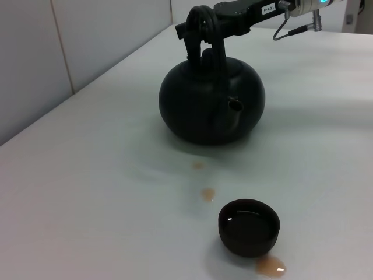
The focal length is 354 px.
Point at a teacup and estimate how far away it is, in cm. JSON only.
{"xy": [249, 226], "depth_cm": 32.0}
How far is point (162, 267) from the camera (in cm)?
30.5
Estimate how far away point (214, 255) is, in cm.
31.2
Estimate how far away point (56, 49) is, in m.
0.55
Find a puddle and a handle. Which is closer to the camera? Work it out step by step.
Puddle: pixel (270, 267), depth ~ 29.9 cm
Handle: pixel (221, 58), depth ~ 39.1 cm
Depths: 29.9 < 39.1
Answer: puddle
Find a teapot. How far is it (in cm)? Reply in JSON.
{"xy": [210, 108], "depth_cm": 40.4}
